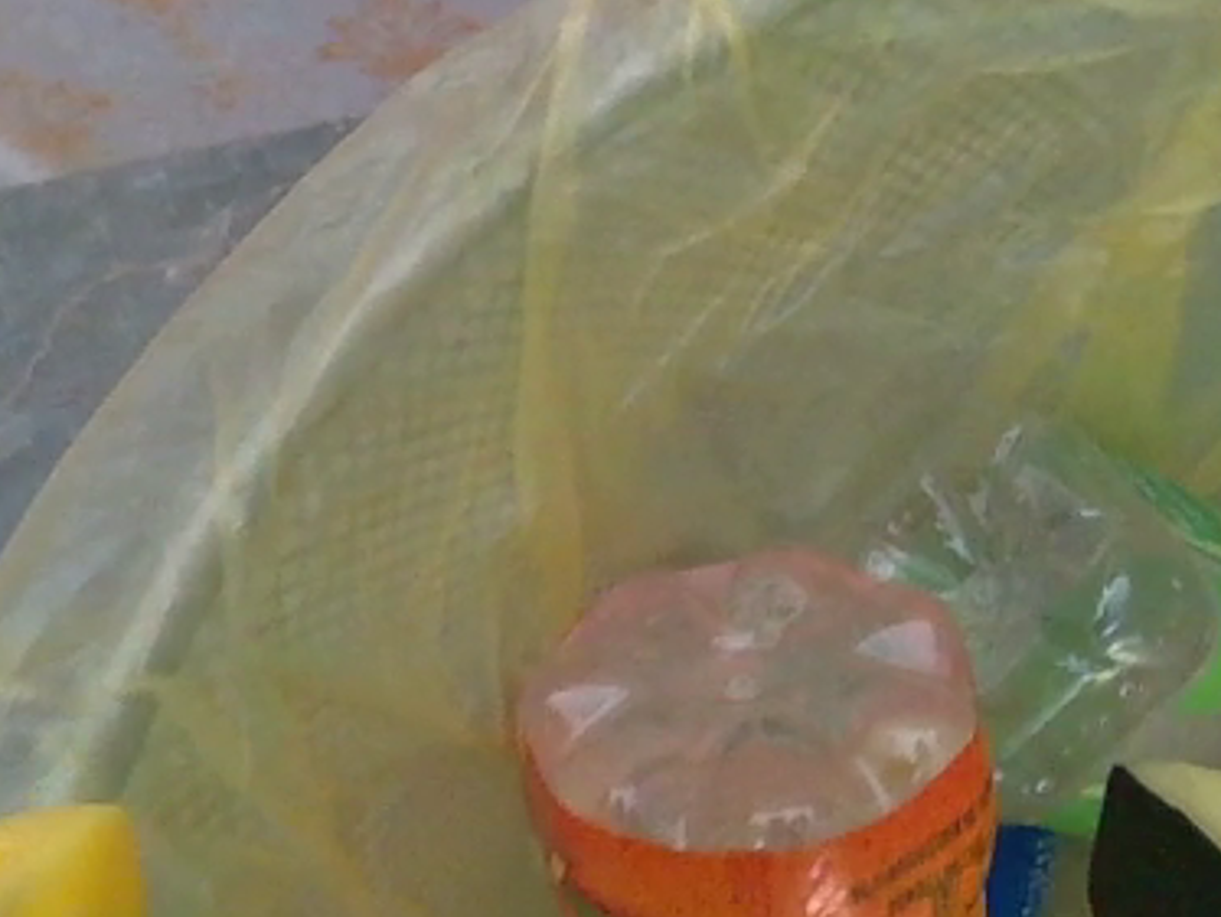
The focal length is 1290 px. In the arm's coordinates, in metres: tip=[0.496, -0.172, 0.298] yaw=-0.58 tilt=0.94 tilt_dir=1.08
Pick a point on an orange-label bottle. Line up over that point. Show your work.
Orange-label bottle: at (759, 879)
Where the gripper would land: (685, 904)
Error right in the image ≈ 0.009 m
Error up in the image ≈ 0.002 m
Image right, in the arm's axes = (cos(yaw), sin(yaw)) = (cos(-0.58), sin(-0.58)) = (0.836, -0.548)
Image up, in the arm's axes = (-sin(yaw), cos(yaw)) = (0.548, 0.836)
Move = error right × image right + error up × image up = 0.009 × (0.836, -0.548) + 0.002 × (0.548, 0.836) = (0.009, -0.003) m
New position = tip + move = (0.496, -0.172) + (0.009, -0.003) = (0.505, -0.175) m
Length of the move = √(0.009² + (-0.003)²) = 0.009 m
Lined up before moving (within 0.02 m)? 0.009 < 0.02, so yes
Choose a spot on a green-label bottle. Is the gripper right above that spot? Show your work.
Green-label bottle: at (1199, 634)
Where the gripper would land: (685, 904)
Error right in the image ≈ 0.078 m
Error up in the image ≈ 0.042 m
Image right, in the arm's axes = (cos(yaw), sin(yaw)) = (cos(-0.58), sin(-0.58)) = (0.836, -0.548)
Image up, in the arm's axes = (-sin(yaw), cos(yaw)) = (0.548, 0.836)
Move = error right × image right + error up × image up = 0.078 × (0.836, -0.548) + 0.042 × (0.548, 0.836) = (0.088, -0.008) m
New position = tip + move = (0.496, -0.172) + (0.088, -0.008) = (0.584, -0.180) m
Length of the move = √(0.088² + (-0.008)²) = 0.088 m
Lined up (within 0.02 m)? 0.088 ≥ 0.02, so no
